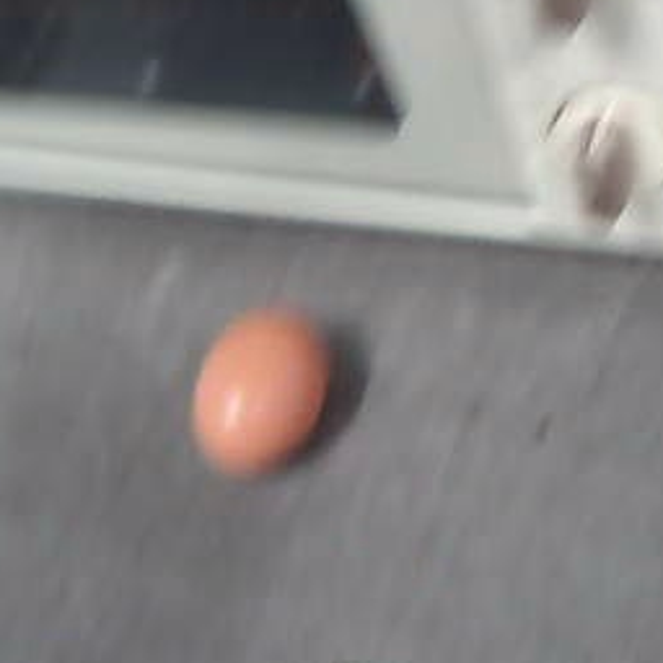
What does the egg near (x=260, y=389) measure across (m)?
0.04 m
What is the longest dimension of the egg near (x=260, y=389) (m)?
0.06 m
